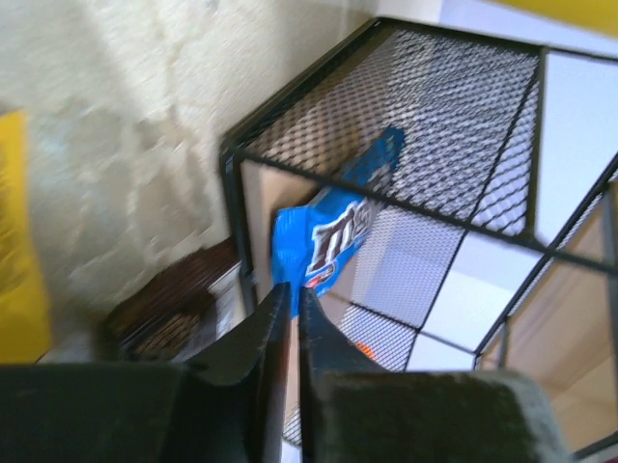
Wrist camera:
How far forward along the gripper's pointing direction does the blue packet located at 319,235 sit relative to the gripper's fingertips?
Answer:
approx. 2.3cm
